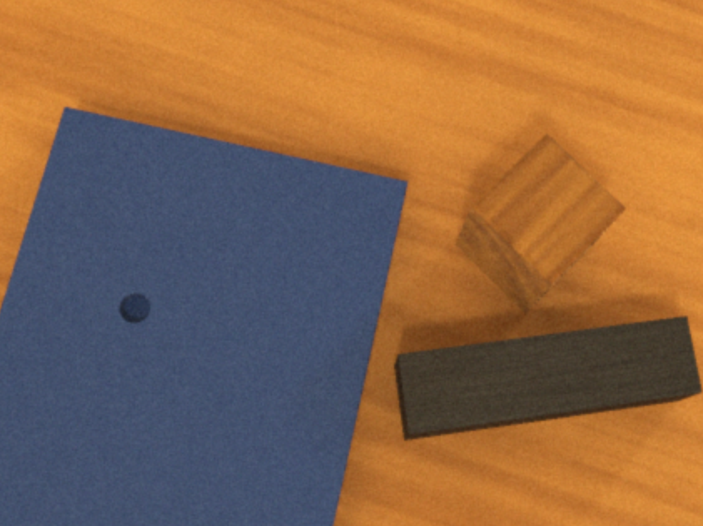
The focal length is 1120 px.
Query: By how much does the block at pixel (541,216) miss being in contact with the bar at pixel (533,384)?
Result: 1.0 cm
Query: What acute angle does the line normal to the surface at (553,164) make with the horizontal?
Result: 90°
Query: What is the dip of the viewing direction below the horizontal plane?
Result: 77°
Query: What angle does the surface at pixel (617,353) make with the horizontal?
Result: 0°
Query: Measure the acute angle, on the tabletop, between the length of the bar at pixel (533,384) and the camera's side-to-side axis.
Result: 7°
